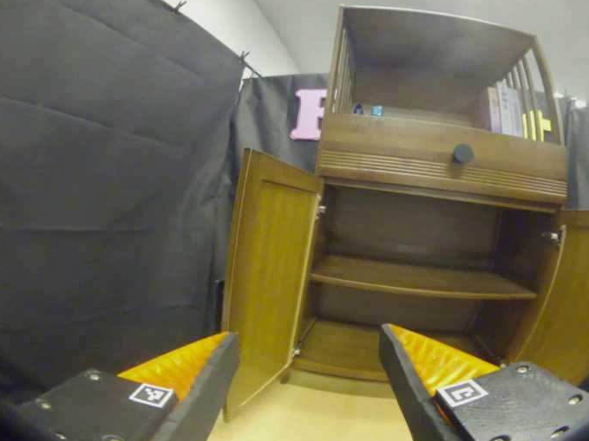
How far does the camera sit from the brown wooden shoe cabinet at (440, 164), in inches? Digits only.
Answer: 18.5
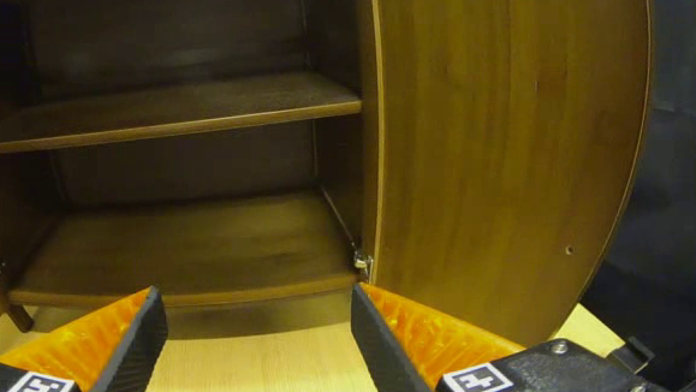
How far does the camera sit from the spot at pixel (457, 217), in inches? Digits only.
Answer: 11.8
